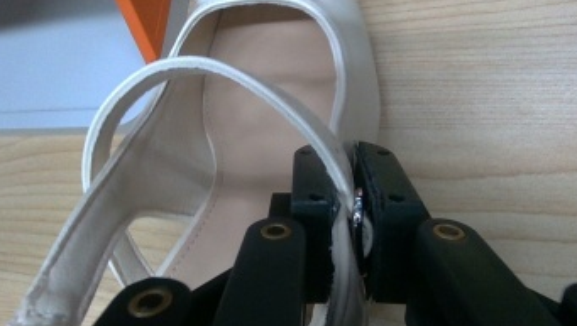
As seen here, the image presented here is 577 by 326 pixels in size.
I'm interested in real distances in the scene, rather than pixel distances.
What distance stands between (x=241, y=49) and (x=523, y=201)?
0.424ft

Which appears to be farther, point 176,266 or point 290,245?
point 176,266

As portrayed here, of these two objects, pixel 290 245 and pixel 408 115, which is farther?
pixel 408 115

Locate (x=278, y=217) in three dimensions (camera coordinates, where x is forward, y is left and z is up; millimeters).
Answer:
(77, 2, -11)

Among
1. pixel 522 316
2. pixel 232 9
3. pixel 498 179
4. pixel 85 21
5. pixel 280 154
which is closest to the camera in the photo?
pixel 522 316

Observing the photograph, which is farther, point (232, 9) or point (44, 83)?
point (44, 83)

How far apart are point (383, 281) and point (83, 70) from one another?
7.51 inches

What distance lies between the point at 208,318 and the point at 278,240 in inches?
0.70

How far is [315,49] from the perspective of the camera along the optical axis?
15.6 centimetres

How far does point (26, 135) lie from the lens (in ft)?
0.683

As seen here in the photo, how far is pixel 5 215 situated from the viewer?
200 mm

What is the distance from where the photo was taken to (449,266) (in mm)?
60

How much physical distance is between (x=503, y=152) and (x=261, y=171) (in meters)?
0.090

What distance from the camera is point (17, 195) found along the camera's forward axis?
0.659 ft

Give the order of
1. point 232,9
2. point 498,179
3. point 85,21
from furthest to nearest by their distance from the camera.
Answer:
1. point 85,21
2. point 232,9
3. point 498,179

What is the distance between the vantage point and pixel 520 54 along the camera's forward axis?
13.2cm

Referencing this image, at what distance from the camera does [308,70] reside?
6.08 inches

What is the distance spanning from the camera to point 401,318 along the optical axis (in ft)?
0.398

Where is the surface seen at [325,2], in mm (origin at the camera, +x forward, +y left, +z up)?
(140, -14, 62)

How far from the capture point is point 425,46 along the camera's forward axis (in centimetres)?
14.4

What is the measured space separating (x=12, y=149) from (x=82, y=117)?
0.176 feet

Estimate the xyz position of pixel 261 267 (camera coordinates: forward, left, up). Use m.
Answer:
(0.062, 0.005, -0.018)

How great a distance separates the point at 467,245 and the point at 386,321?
0.068 m
